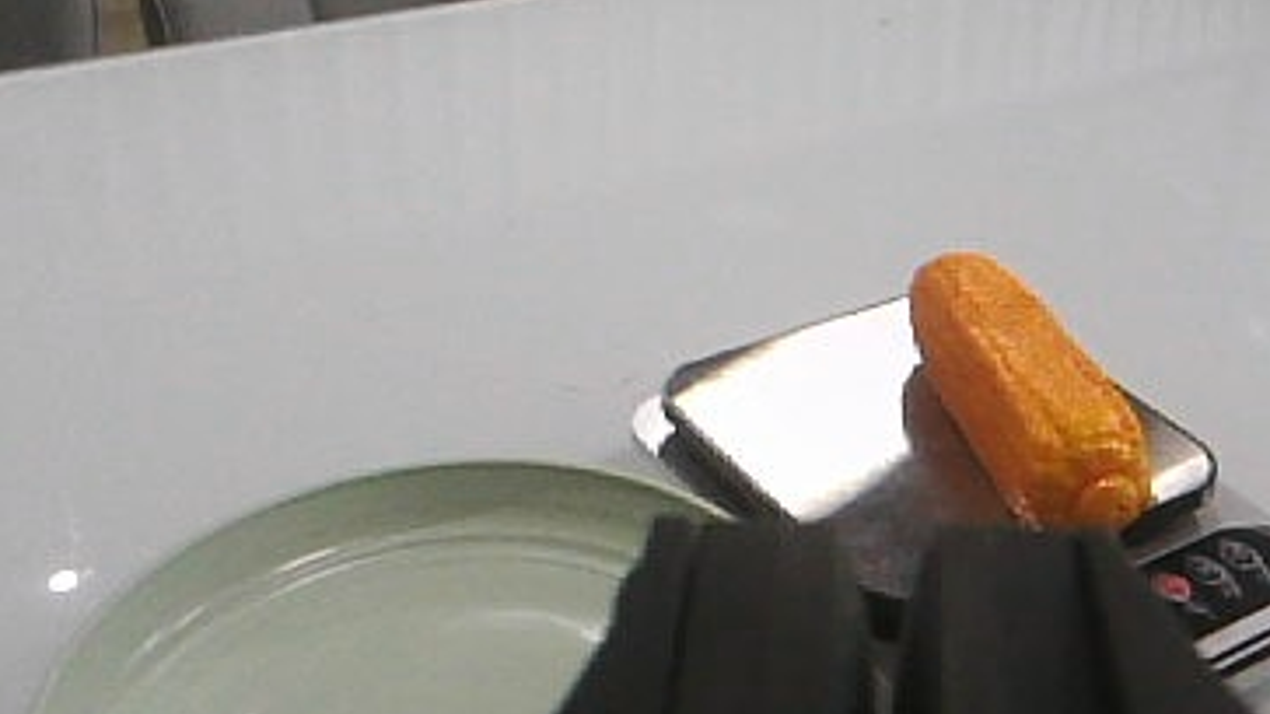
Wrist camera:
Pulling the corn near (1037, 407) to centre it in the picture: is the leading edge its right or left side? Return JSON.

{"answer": "left"}

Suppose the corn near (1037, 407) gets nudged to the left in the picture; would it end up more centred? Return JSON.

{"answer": "yes"}

